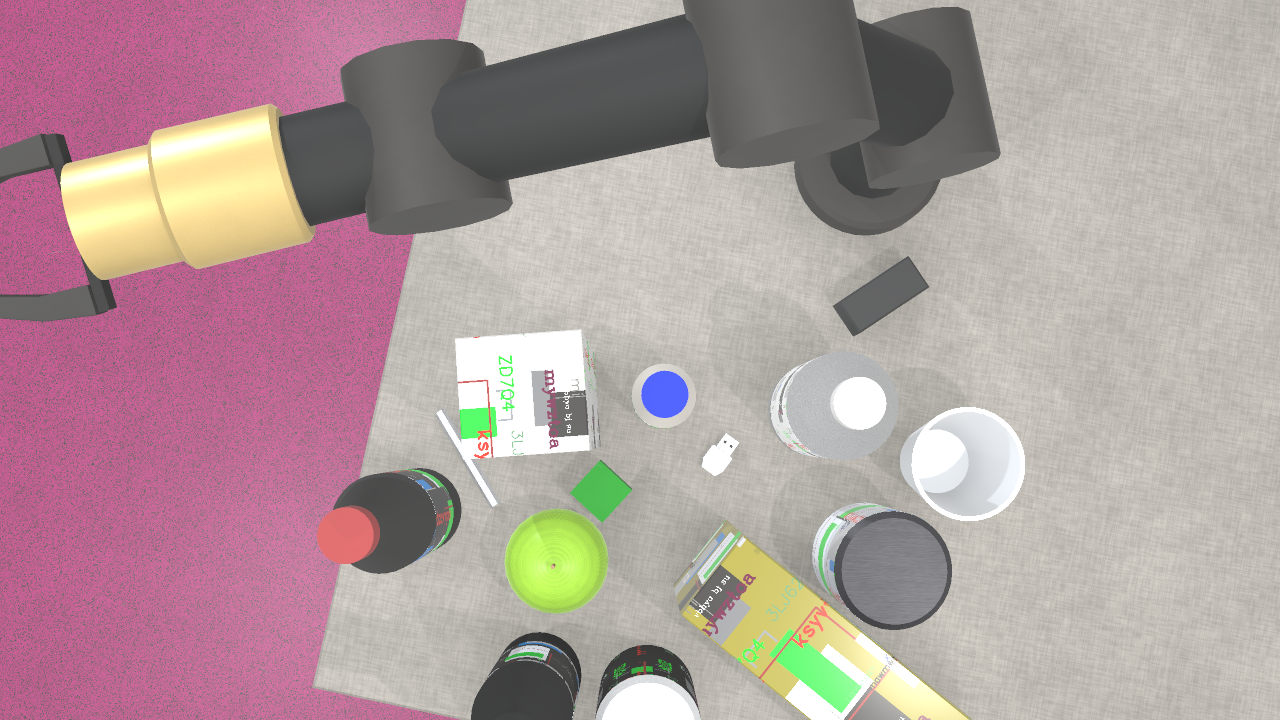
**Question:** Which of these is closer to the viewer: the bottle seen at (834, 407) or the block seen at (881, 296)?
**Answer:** bottle

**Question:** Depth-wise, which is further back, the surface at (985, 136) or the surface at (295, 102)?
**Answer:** surface at (295, 102)

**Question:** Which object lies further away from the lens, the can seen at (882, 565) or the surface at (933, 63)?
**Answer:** can seen at (882, 565)

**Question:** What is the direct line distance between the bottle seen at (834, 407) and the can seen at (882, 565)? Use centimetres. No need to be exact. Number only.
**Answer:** 13

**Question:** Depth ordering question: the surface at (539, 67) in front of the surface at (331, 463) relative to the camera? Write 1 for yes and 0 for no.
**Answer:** 1

